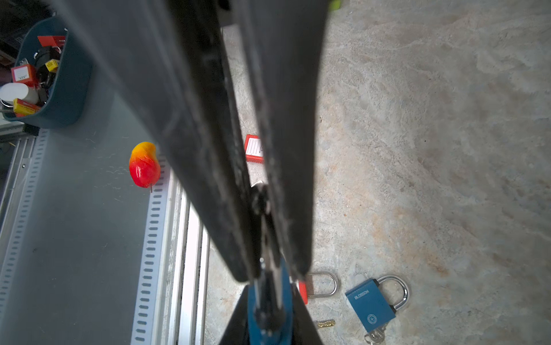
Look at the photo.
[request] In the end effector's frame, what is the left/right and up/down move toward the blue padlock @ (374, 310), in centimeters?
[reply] 13cm right, 14cm down
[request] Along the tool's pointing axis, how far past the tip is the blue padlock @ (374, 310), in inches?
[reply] 3in
